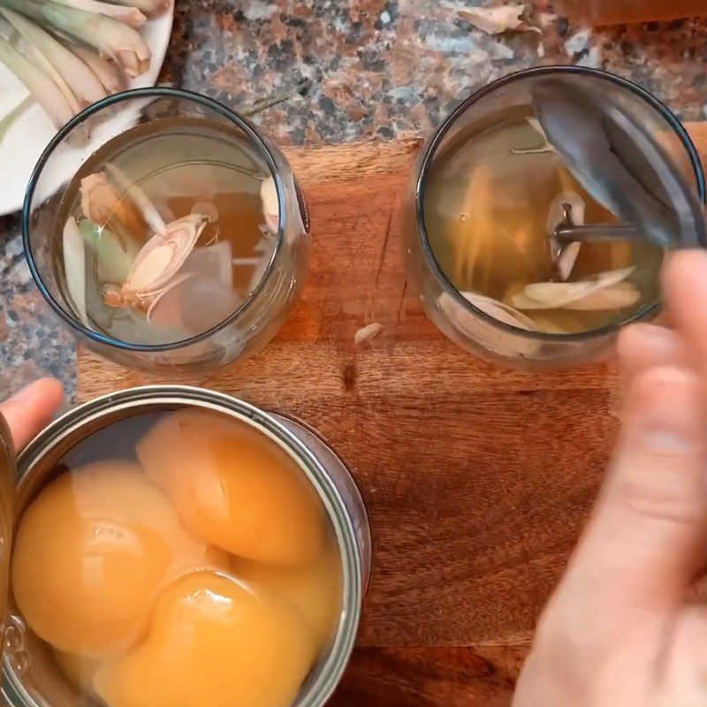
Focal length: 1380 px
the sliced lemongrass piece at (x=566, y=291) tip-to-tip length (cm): 3.7
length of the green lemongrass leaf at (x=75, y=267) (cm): 3.4
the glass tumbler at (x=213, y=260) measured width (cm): 9.0
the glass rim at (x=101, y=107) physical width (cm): 7.9
